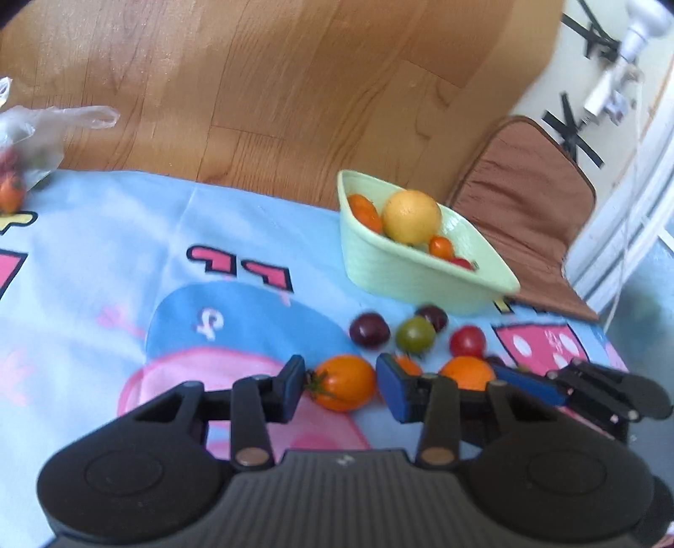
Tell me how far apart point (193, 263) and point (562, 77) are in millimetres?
531

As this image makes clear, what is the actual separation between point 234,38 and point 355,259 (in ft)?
0.835

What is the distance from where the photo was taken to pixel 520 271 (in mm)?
421

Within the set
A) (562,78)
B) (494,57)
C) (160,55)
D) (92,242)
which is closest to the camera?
(92,242)

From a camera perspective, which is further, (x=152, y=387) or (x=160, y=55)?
(x=160, y=55)

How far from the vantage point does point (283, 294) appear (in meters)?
0.207

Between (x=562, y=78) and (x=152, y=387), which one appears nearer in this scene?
(x=152, y=387)

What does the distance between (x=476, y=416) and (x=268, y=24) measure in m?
0.347

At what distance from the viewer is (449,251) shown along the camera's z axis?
324 millimetres

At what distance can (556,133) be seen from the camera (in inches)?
14.54

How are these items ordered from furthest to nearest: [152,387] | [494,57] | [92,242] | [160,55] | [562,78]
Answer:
1. [562,78]
2. [494,57]
3. [160,55]
4. [92,242]
5. [152,387]

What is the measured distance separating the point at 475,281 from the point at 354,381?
0.132 m

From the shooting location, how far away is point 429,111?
12.90 inches

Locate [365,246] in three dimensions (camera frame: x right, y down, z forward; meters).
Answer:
(0.014, -0.030, 0.217)

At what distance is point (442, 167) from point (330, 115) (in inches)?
6.77

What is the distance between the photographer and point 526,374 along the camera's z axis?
0.162m

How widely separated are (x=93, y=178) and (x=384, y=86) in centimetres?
31.8

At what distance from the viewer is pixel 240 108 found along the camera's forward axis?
0.284m

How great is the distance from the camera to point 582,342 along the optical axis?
0.352 meters

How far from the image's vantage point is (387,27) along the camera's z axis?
235 mm

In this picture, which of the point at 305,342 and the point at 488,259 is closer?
the point at 305,342

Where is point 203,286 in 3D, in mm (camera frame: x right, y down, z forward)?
(-89, -3, 183)

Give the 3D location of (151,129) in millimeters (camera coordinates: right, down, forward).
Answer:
(-214, -177, 265)
